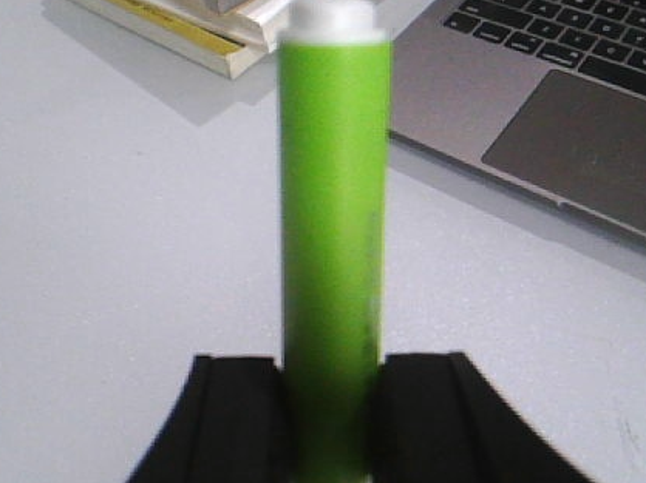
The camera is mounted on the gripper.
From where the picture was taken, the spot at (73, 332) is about 0.317 metres away.
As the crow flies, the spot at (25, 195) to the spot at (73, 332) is 0.087 metres.
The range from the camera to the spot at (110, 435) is 0.288 metres.
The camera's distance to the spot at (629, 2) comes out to 0.444 metres.
